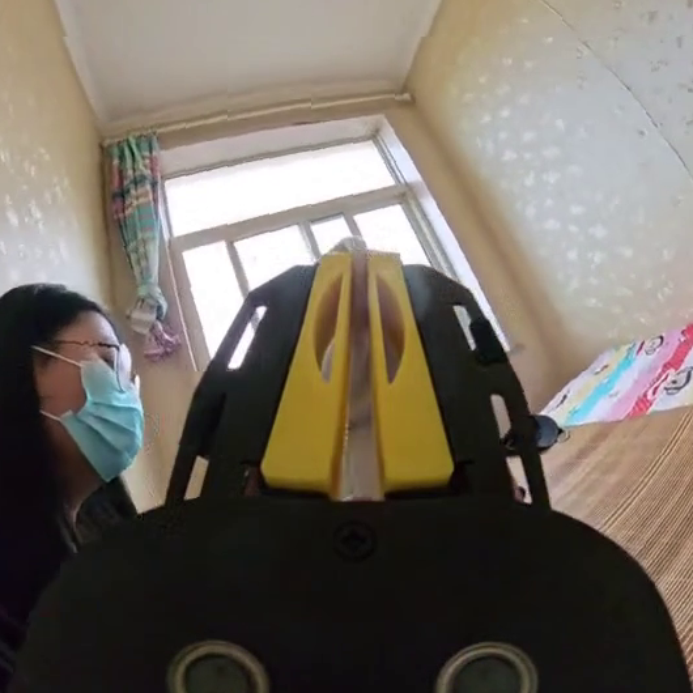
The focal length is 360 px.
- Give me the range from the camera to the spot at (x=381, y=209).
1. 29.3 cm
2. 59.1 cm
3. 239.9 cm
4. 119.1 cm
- 3. 239.9 cm
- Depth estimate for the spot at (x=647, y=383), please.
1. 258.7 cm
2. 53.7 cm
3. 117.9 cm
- 3. 117.9 cm
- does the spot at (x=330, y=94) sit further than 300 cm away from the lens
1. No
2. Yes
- 1. No
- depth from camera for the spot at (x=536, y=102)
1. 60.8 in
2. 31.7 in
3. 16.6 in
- 1. 60.8 in
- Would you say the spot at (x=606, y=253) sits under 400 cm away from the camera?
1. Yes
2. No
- 1. Yes
